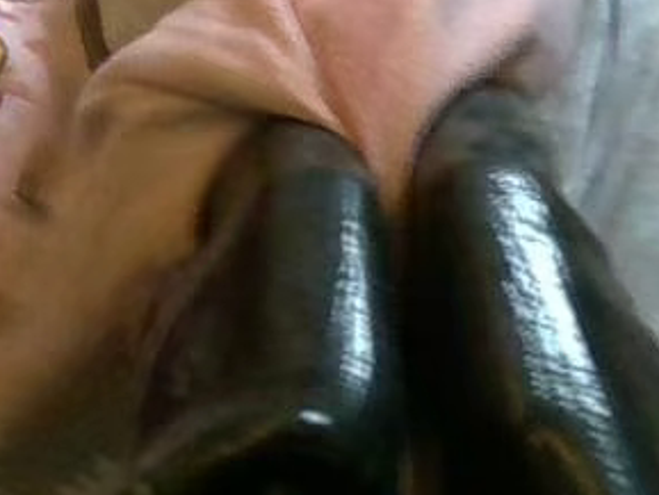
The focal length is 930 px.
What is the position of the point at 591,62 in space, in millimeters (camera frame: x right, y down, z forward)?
(179, -127, 618)

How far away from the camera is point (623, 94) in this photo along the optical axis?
596 millimetres

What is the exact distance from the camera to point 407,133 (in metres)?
0.081

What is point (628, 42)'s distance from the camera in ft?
2.080

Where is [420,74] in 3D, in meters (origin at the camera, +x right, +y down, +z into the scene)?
(0.008, -0.016, 0.086)

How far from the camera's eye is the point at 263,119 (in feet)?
0.282

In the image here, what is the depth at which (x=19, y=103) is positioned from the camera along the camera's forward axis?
0.535 metres

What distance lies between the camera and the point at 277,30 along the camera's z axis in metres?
0.094

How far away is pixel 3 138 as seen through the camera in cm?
50.7

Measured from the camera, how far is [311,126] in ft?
0.270

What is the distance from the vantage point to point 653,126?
22.76 inches

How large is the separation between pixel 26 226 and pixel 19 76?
11.7 cm

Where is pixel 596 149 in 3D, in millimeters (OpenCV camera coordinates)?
(164, -61, 561)
